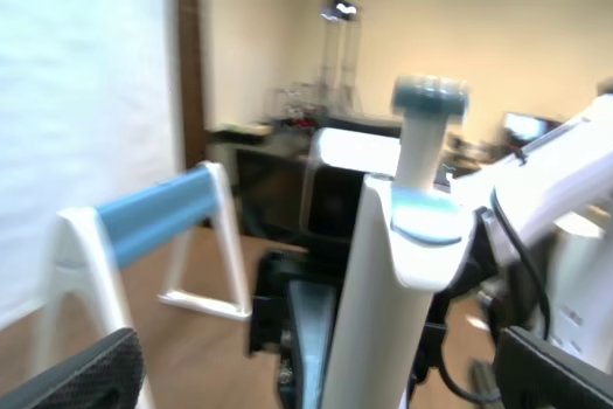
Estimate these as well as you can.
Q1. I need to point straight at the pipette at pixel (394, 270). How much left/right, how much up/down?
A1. right: 2.2 centimetres and up: 1.3 centimetres

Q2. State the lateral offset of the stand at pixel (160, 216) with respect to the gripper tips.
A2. left: 21.5 centimetres

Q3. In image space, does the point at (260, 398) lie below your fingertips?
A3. yes

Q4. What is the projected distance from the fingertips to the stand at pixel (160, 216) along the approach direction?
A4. roughly 34.9 centimetres

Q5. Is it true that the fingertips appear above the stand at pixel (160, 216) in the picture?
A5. no

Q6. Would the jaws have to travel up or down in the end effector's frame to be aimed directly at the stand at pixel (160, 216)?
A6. down

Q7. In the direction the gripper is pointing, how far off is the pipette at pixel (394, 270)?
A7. roughly 1.8 centimetres

